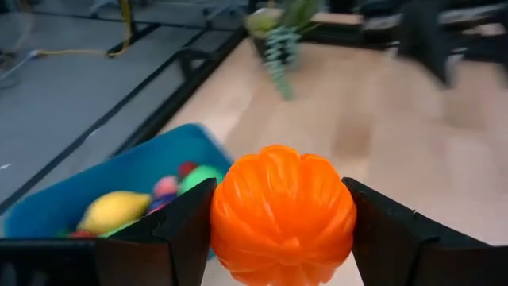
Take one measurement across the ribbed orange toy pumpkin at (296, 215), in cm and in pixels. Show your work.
Physical span ≈ 4.7 cm
Edge pixels: (210, 215), (355, 215)
Apparent span = 355 − 210 = 145 px
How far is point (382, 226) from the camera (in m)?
0.072
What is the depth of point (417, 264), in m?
0.059
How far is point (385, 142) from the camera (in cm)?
33.5
